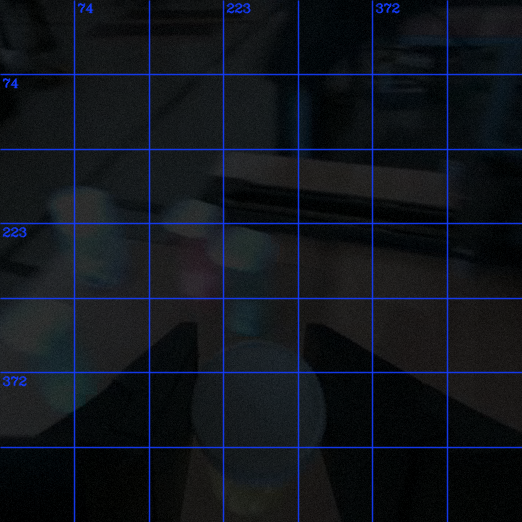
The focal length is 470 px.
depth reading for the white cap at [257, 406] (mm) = 87
